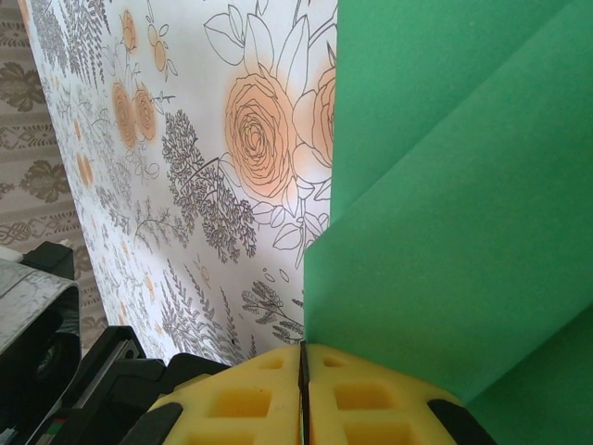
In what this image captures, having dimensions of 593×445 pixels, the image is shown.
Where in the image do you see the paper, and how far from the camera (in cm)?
(463,232), 6.2 cm

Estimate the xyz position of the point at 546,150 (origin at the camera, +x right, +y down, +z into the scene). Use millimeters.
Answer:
(35, -10, 50)

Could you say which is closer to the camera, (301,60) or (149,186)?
(301,60)

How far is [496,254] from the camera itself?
0.193ft

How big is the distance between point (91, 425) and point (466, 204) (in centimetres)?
13.2

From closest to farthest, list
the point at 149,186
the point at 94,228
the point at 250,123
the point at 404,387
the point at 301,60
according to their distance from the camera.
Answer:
the point at 404,387
the point at 301,60
the point at 250,123
the point at 149,186
the point at 94,228

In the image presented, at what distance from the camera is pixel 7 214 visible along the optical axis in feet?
1.79

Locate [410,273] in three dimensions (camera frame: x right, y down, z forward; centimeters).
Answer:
(2.1, 1.0, 7.0)

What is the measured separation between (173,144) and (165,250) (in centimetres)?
8.3

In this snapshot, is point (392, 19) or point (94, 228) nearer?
point (392, 19)

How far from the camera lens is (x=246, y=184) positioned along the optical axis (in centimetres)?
12.8

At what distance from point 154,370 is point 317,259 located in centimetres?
8.8

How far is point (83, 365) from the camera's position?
14.0 cm

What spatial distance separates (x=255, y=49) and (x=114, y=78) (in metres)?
0.15

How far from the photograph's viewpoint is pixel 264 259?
0.434ft

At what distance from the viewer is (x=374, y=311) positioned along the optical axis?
0.08 metres

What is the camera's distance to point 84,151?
13.98 inches

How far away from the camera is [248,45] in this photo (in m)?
0.11
